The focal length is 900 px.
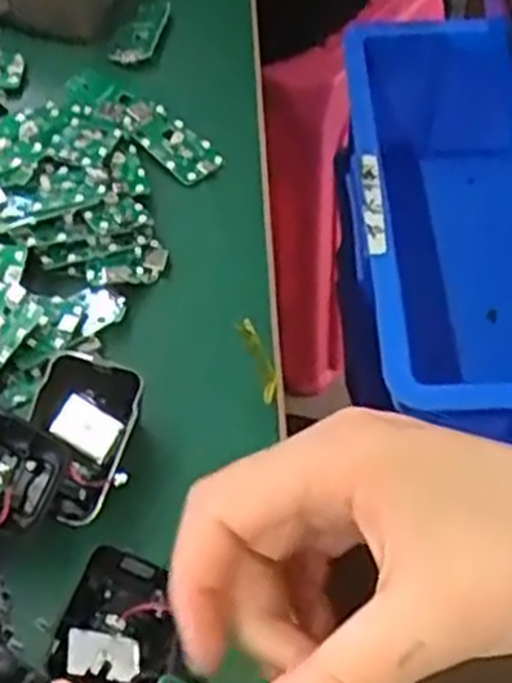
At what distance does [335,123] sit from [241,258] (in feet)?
1.865

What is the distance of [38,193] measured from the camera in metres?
0.469

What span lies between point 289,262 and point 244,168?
25.50 inches

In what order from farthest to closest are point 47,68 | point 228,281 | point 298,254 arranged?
point 298,254
point 47,68
point 228,281

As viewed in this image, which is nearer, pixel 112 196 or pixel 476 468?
pixel 476 468

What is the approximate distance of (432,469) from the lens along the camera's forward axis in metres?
0.232

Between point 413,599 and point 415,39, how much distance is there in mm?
686

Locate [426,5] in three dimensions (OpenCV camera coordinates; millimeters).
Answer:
(208, -411, 1125)

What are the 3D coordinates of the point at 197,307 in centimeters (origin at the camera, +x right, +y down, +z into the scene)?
(-2.9, -1.7, 45.6)

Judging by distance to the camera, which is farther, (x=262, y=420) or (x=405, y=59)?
(x=405, y=59)

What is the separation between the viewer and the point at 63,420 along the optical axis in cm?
39.4

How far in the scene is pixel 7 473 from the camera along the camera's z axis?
362mm

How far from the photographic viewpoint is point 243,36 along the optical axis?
610 millimetres

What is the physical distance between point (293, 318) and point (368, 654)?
1014 mm

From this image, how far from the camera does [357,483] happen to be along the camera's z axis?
0.752 ft

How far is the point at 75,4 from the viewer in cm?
57.6

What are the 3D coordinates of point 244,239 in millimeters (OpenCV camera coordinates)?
(-6, -55, 483)

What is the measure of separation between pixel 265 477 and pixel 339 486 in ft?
0.064

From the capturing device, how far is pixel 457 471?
0.233 meters

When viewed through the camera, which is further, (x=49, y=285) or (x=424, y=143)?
(x=424, y=143)

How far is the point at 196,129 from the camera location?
53.0cm

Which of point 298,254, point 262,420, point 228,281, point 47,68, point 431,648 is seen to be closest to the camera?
point 431,648

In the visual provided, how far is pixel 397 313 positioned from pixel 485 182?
341mm
